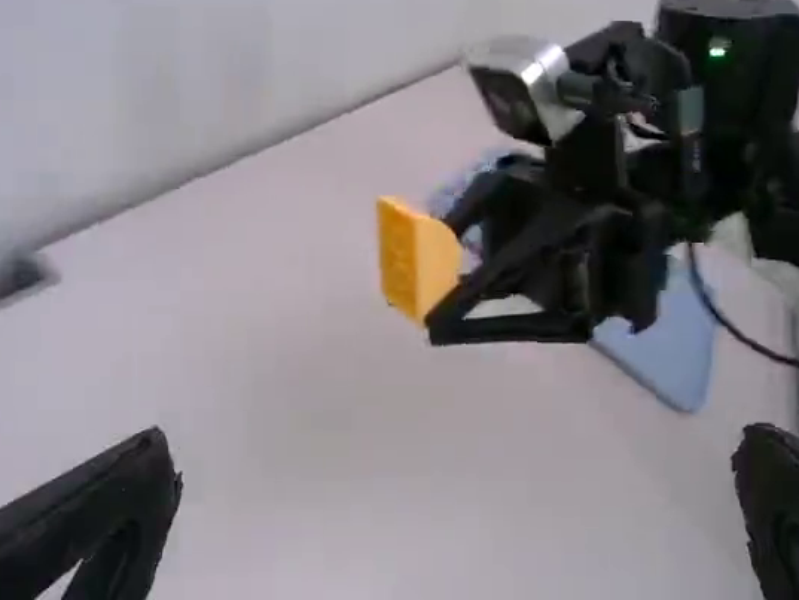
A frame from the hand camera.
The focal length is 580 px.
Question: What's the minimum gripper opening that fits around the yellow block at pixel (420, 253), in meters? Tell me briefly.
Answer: From the image, the width of the yellow block at pixel (420, 253) is estimated at 0.033m.

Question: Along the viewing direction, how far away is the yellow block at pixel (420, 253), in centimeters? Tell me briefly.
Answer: The yellow block at pixel (420, 253) sits 22.5cm from the camera.

